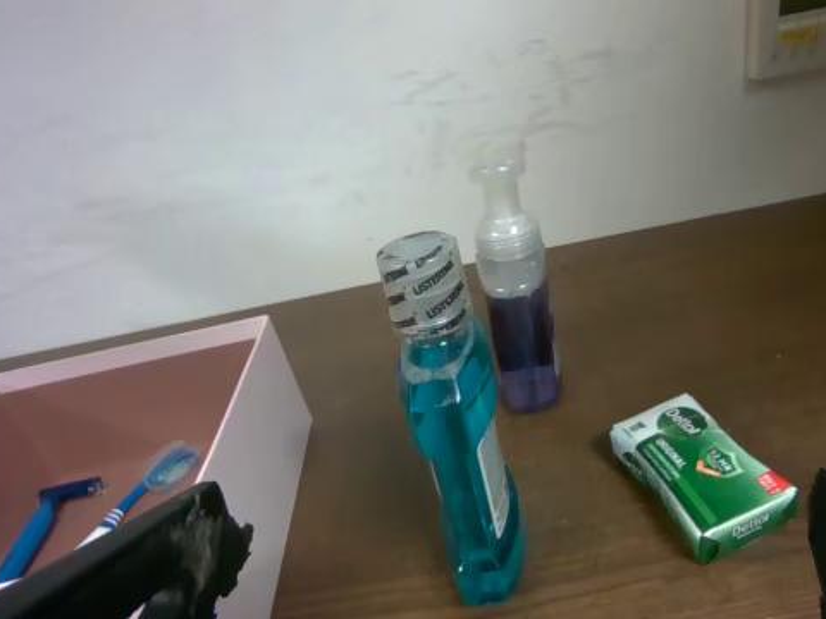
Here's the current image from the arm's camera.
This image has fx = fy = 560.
the blue toothbrush near (178, 458) or the mouthwash bottle near (444, 368) nearest fingertips: The mouthwash bottle.
